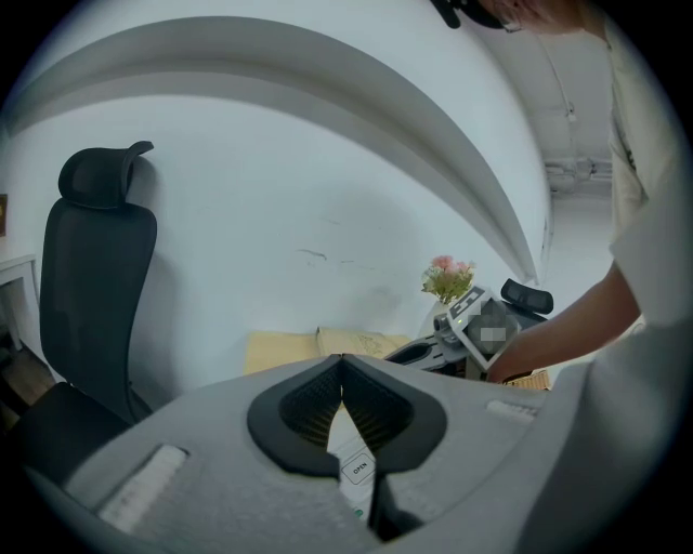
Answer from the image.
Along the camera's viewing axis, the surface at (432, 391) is 2.2 inches out.
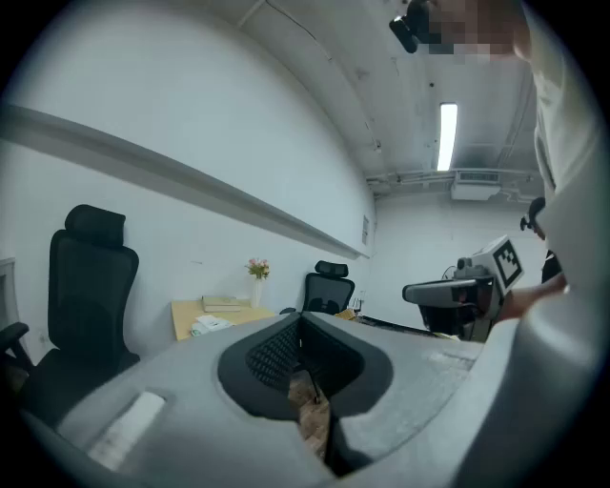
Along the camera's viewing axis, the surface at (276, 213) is 47.4 inches out.
